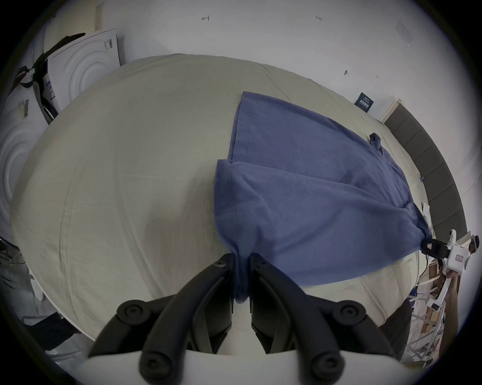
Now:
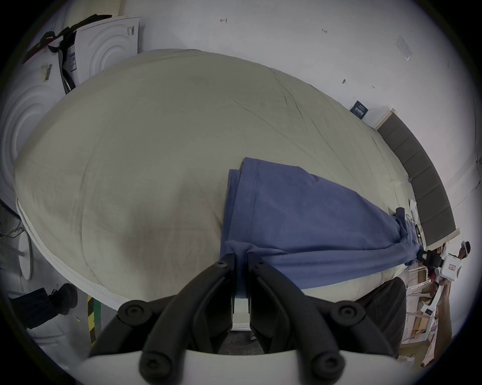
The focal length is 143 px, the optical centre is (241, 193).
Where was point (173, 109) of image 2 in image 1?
[128, 155]
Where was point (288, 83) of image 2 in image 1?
[283, 80]
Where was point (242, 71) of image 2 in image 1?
[226, 72]
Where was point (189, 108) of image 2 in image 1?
[145, 150]
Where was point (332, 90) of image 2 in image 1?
[333, 83]
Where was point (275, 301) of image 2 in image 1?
on the gripper
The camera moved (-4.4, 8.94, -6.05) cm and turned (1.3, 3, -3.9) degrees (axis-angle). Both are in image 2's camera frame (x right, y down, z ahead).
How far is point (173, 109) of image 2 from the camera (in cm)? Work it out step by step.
Same point in image 1: (128, 155)
Lens distortion: too large to triangulate
Estimated depth ≈ 21.0 cm
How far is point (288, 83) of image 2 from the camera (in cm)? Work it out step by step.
Same point in image 1: (283, 80)
Lens distortion: too large to triangulate
Estimated depth ≈ 50.4 cm
